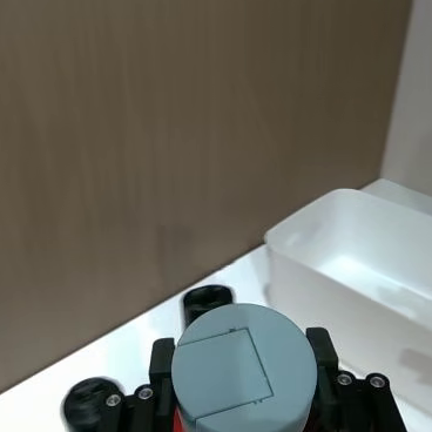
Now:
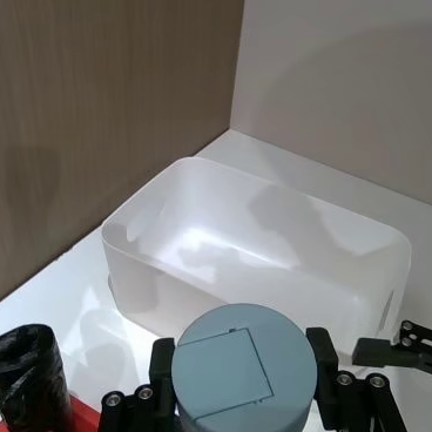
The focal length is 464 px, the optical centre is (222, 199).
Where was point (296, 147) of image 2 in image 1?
out of view
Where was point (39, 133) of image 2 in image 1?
[224, 156]
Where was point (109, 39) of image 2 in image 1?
[285, 85]
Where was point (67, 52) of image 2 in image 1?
[252, 93]
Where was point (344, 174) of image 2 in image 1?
out of view
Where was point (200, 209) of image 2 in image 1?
[351, 239]
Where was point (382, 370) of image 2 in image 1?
out of view
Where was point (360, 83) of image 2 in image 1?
out of view
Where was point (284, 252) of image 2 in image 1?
out of view
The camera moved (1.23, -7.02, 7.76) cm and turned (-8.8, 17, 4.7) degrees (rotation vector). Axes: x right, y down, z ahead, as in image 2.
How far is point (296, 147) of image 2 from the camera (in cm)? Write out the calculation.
Same point in image 1: out of view, so can't triangulate
Estimated depth: about 83.3 cm
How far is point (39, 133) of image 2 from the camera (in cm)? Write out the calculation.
Same point in image 1: (224, 156)
Lens distortion: small
Without the rotation = (224, 156) rotated by (8.8, -17, -4.7) degrees = (73, 84)
Disparity in y = 84 - 133 = -49 px
Pixels from centre = 84 - 199 = -115 px
Depth = (focal length * move down - pixels from centre * move ahead) / disparity = (464 * (-7.02) - (-115) * 7.76) / (-49) = (-3257.28 - (-892.4)) / (-49) = -2364.88 / (-49) = 48.3 cm
